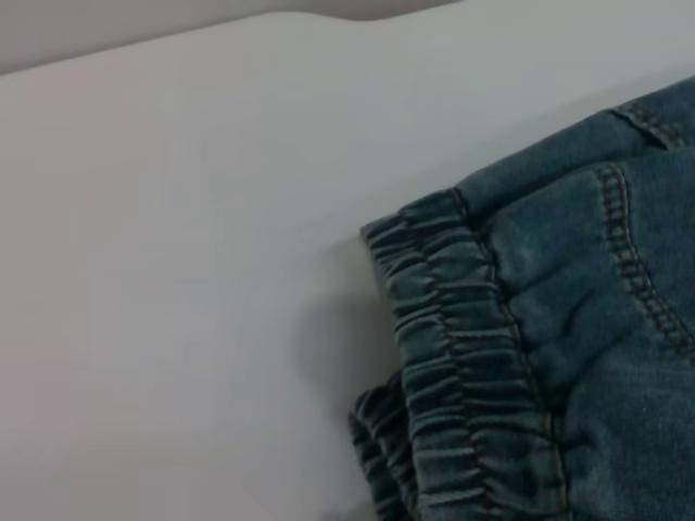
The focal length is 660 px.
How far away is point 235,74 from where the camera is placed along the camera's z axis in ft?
1.098

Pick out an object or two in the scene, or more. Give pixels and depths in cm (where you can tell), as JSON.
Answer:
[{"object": "waist", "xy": [451, 359]}, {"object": "table", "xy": [175, 272], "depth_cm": 27.6}]

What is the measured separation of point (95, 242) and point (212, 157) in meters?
0.065

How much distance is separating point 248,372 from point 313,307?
3.6 centimetres

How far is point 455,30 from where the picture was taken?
0.342 meters

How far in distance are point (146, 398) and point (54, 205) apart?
0.106m

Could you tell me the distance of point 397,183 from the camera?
29.5 centimetres

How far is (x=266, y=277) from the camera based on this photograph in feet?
0.894

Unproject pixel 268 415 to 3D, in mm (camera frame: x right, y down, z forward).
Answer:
(-26, 56, 244)

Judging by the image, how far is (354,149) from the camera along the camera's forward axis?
0.306 m

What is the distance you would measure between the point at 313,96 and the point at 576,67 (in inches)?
5.04

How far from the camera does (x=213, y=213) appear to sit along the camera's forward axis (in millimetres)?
291

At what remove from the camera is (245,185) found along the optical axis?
0.298 m

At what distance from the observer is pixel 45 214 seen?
0.296 meters

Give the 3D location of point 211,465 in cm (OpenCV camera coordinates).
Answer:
(-4.6, 7.2, 23.7)

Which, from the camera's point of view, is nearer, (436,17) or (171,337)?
(171,337)

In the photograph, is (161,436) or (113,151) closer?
(161,436)
